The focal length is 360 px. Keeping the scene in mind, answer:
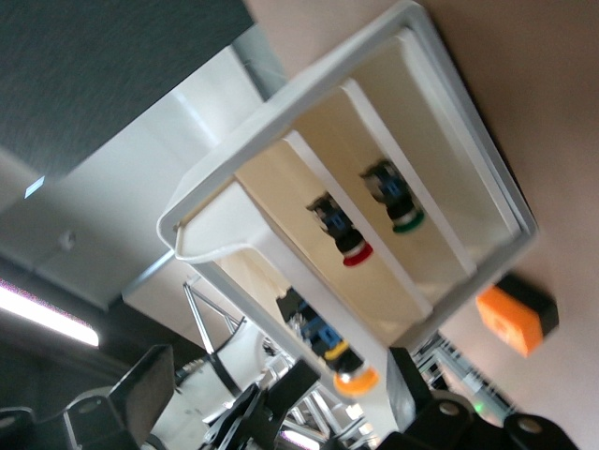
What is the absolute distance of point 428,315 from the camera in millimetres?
397

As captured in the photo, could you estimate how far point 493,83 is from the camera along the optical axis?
1.005 feet

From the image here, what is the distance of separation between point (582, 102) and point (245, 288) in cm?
30.0

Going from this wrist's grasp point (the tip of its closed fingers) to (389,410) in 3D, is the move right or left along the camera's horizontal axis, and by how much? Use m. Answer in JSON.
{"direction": "right", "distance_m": 0.093}

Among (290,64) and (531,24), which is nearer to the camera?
(531,24)

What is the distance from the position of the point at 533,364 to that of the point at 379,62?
70.4 centimetres

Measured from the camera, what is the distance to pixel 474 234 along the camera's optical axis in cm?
42.8

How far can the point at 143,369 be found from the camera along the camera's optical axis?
0.413 feet

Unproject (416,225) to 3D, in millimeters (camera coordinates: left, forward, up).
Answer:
(-120, 384, 4)

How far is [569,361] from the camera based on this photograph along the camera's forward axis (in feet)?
1.867

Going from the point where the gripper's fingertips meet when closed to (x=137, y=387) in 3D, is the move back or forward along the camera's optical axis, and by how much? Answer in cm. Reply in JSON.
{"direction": "back", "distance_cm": 4.7}

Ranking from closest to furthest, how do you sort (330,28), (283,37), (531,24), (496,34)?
(531,24)
(496,34)
(330,28)
(283,37)

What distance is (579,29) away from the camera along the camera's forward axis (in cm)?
22.1

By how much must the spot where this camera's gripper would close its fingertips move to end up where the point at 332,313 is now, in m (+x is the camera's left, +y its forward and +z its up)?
(-0.032, 0.094, 0.002)

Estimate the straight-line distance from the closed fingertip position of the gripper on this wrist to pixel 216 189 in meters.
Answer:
0.180

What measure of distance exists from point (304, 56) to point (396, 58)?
318 millimetres

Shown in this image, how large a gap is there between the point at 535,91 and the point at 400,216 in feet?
0.531

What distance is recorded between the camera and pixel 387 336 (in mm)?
409

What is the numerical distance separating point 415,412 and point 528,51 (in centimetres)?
26.8

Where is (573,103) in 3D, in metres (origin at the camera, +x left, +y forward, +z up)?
(-0.194, 0.257, 0.090)

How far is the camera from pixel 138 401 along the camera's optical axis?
0.118 meters

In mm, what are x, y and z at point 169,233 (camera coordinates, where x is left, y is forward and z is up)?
(107, 293, -4)

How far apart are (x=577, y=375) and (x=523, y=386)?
0.378 m

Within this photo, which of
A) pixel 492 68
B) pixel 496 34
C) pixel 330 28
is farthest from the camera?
pixel 330 28

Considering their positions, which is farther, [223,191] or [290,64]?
[290,64]

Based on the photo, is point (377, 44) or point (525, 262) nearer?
point (377, 44)

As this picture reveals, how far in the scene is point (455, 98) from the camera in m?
0.333
